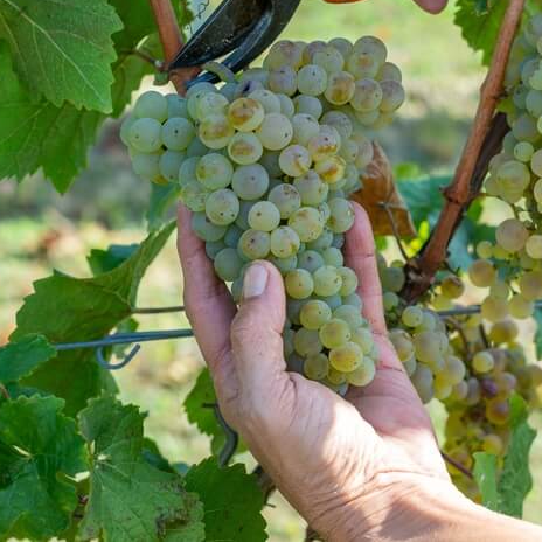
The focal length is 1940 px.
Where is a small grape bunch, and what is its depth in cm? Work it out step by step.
Location: (279, 180)
Edges: (251, 68), (332, 387)
Apparent size = √((332 − 251)² + (387 − 68)²) = 329 px
Actual size ≈ 13.6 cm
Distance from the camera = focal length × actual size ÷ apparent size = 1940 × 13.6 ÷ 329 = 80.2 cm
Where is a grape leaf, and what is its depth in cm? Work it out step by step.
Location: (83, 320)
Edges: (39, 388), (172, 222)
Apparent size = √((172 − 39)² + (388 − 222)²) = 213 px
Actual size ≈ 10.1 cm
Distance from the camera = focal length × actual size ÷ apparent size = 1940 × 10.1 ÷ 213 = 92.0 cm
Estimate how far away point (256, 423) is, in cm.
76.7
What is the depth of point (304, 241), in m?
0.800
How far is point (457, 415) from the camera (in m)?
1.002
